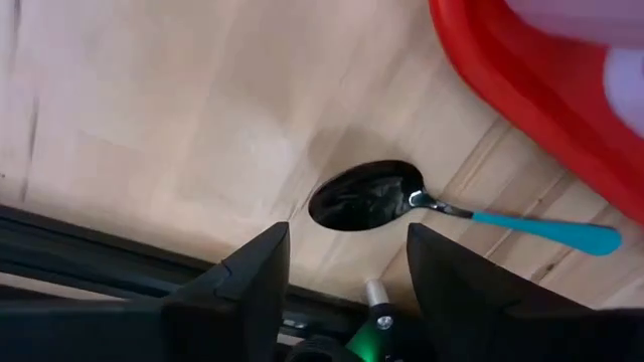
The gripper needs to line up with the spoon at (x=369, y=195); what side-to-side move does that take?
1.0 cm to the right
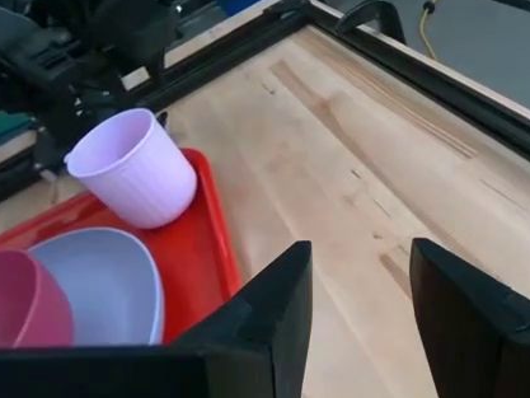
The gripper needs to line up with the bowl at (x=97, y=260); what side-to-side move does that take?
22.0 cm to the left
